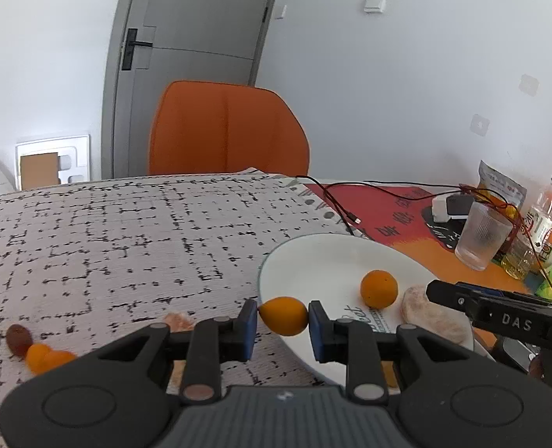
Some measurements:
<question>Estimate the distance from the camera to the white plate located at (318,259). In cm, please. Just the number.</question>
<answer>29.5</answer>
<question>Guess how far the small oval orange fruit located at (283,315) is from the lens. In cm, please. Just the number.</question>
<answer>13.7</answer>
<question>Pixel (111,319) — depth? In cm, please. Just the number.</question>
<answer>19.8</answer>
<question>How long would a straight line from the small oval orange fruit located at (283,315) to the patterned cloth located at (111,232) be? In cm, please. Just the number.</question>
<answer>25.0</answer>
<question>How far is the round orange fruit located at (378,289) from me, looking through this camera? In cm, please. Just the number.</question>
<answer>25.7</answer>
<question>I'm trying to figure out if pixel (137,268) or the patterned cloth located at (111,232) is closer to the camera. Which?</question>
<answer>pixel (137,268)</answer>
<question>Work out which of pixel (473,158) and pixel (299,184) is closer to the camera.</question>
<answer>pixel (299,184)</answer>
